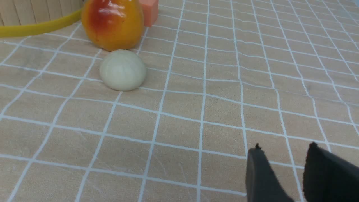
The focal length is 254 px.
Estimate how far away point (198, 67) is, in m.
0.356
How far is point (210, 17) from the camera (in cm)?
47.6
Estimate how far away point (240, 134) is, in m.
0.280
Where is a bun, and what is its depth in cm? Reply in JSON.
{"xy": [122, 70], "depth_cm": 27.9}
